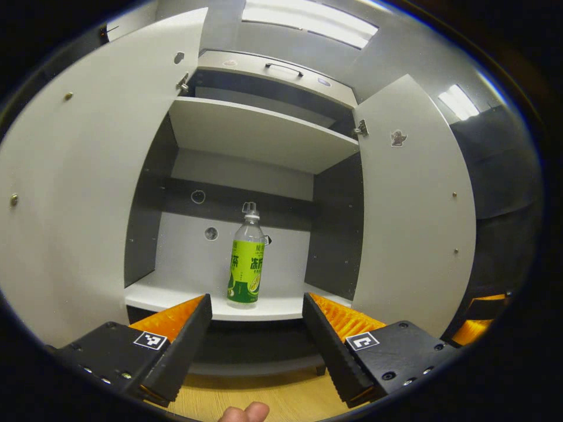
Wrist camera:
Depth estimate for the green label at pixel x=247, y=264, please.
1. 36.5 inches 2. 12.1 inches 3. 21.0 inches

2

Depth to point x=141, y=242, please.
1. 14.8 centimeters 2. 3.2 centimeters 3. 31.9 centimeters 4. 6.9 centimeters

3

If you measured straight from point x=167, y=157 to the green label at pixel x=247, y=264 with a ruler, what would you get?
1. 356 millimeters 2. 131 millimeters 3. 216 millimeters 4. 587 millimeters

1

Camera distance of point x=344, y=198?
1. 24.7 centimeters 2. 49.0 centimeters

2

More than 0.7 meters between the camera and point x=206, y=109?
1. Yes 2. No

2

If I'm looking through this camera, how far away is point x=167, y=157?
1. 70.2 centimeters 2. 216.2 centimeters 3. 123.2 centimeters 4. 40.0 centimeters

4

